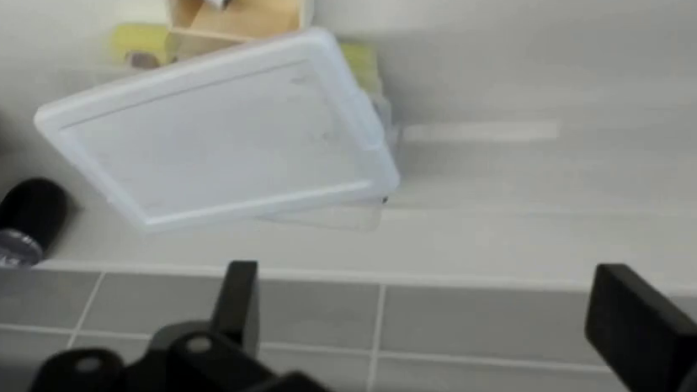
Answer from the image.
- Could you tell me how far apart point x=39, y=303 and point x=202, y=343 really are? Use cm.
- 57.3 centimetres or so.
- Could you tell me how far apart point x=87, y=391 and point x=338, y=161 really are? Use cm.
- 27.9 centimetres or so.
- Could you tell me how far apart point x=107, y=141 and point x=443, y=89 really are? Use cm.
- 25.4 centimetres or so.
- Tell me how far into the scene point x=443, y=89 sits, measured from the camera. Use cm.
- About 48.6 centimetres.
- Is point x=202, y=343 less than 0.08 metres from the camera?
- nope
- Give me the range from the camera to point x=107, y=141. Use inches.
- That's 14.5 inches.
